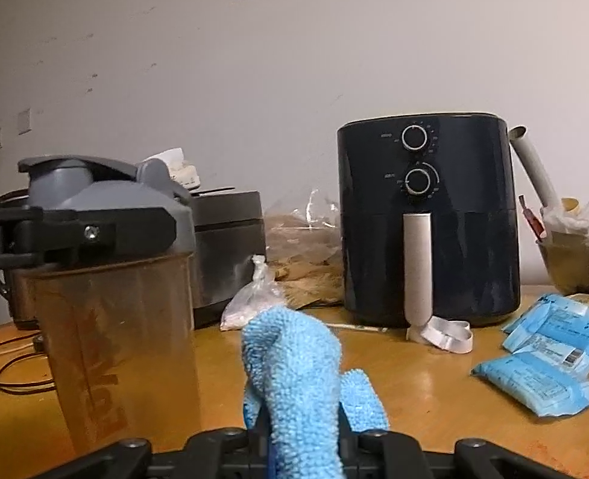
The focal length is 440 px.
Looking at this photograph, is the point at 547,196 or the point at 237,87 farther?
the point at 237,87

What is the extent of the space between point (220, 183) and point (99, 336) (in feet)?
3.407

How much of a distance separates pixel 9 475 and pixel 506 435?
1.272 feet

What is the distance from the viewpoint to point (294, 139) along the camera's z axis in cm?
111.2

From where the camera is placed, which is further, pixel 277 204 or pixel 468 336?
pixel 277 204

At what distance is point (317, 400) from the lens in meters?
0.108

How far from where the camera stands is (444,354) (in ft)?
1.574

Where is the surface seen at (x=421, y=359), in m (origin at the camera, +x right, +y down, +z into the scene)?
(0.141, 0.130, 0.470)

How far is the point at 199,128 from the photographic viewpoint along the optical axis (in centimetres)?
121.4

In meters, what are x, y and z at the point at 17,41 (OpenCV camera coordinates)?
(-1.171, -0.894, 1.521)

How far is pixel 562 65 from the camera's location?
33.25 inches

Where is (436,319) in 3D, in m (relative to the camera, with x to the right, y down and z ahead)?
(0.178, 0.097, 0.537)

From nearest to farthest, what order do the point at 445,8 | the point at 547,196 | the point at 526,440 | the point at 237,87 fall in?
the point at 526,440, the point at 547,196, the point at 445,8, the point at 237,87

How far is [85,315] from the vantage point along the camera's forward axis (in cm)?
18.6

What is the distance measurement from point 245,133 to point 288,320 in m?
1.079

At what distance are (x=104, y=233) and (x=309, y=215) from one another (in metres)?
0.779

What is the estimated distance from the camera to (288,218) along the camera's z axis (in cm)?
93.8

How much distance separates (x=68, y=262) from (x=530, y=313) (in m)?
0.514

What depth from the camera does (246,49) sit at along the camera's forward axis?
1.137 meters

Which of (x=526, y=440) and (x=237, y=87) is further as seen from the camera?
(x=237, y=87)

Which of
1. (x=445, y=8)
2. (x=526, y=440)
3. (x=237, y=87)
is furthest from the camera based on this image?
(x=237, y=87)

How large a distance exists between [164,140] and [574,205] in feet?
3.500

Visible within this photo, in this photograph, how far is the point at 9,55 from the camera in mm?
1546
